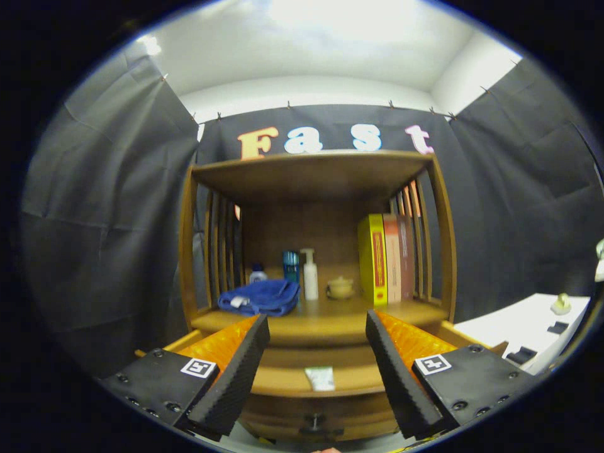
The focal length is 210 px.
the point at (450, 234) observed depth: 35.8 cm.
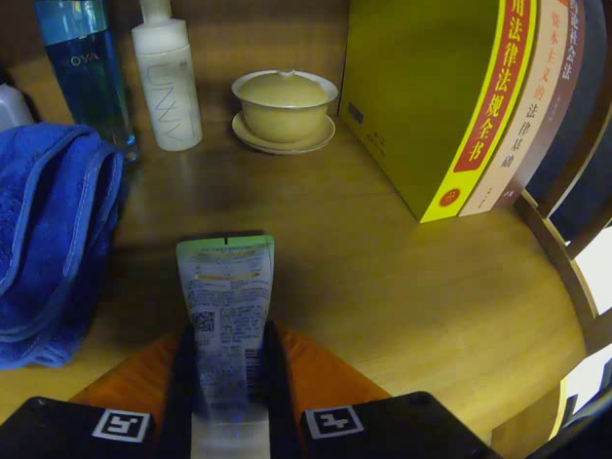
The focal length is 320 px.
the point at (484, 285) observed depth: 19.8 cm.
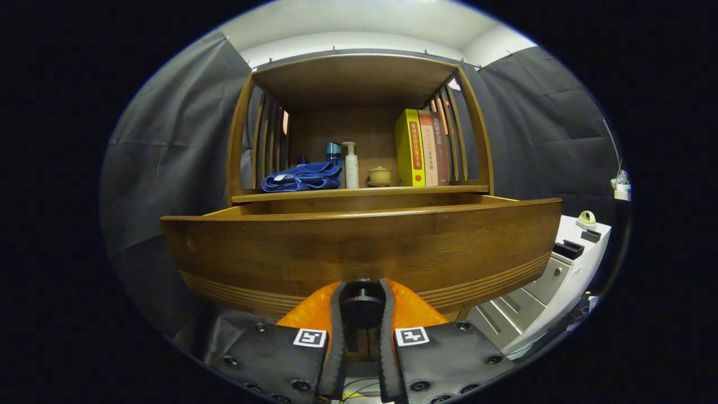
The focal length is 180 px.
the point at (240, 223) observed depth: 13.2 cm.
